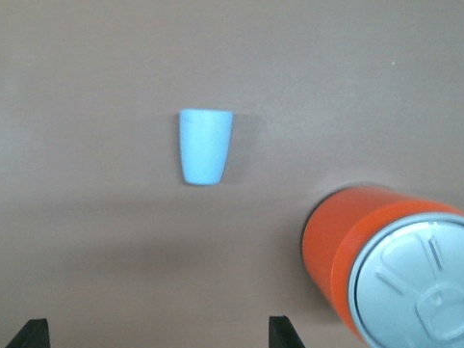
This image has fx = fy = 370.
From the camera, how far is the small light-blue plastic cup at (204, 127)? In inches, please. 20.7 inches.
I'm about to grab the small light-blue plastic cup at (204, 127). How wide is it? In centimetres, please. 7.2 centimetres.
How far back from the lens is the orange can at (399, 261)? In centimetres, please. 37.6 centimetres.
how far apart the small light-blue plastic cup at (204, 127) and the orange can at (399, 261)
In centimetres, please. 28.9 centimetres.
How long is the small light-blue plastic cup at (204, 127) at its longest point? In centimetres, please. 10.9 centimetres.
